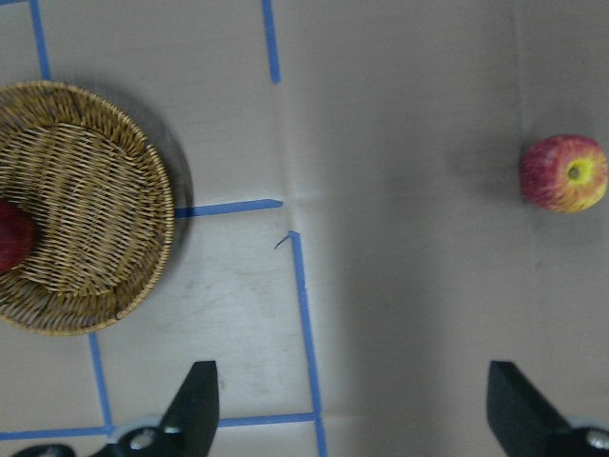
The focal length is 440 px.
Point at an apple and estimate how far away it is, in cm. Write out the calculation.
Location: (563, 167)
Edges: (563, 134), (563, 212)
Size in pixels = 212 - 134 = 78 px
Physical size ≈ 7.0 cm
Distance from the camera = focal length * physical size / size in pixels = 440 * 7.0 / 78 = 39.5 cm
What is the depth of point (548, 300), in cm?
45.3
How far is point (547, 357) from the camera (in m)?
0.46
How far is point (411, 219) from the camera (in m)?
0.45
